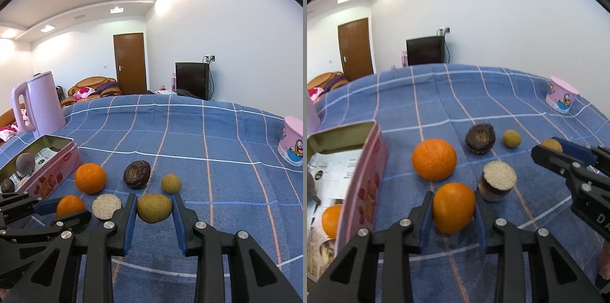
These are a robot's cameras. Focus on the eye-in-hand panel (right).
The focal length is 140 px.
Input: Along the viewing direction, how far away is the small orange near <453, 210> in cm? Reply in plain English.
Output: 9.2 cm, roughly.
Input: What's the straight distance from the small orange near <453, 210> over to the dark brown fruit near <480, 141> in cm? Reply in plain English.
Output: Approximately 10.2 cm.
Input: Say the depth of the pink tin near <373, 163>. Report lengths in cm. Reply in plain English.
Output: Estimated at 12.9 cm.
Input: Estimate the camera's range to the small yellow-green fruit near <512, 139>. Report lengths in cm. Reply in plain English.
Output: Its depth is about 18.7 cm.
